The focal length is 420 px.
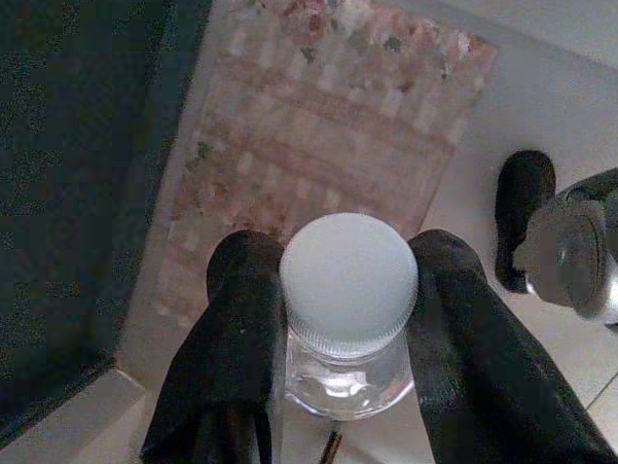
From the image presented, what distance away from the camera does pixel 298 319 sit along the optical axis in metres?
0.080

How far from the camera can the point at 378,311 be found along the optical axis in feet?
0.260

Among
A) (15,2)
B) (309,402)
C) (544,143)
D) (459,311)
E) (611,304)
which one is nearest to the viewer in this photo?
(459,311)

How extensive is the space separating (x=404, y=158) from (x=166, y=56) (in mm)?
396

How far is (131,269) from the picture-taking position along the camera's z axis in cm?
79.2

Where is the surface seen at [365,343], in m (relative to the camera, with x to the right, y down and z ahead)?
(0.011, 0.021, 0.078)

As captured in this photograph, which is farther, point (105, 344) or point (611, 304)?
point (105, 344)

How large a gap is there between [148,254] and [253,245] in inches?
29.91

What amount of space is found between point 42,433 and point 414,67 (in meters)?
0.858

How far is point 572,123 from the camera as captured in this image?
0.545m

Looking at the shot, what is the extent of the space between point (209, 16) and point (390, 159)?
357 mm

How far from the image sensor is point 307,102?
64.1 cm

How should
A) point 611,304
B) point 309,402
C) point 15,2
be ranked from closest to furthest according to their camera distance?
point 309,402 → point 611,304 → point 15,2

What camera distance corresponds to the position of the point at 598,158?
1.787 ft

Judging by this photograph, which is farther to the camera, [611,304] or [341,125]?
[341,125]

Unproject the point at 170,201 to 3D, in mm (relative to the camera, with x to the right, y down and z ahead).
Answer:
(-247, -55, 750)

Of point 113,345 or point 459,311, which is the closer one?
point 459,311

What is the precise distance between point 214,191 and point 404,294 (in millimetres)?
670

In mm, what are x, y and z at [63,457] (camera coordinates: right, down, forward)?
(-423, 388, 723)

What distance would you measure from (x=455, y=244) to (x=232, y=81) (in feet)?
2.116

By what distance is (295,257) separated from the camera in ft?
0.277

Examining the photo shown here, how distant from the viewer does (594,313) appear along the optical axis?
24.8 centimetres

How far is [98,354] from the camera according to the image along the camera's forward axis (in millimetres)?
863
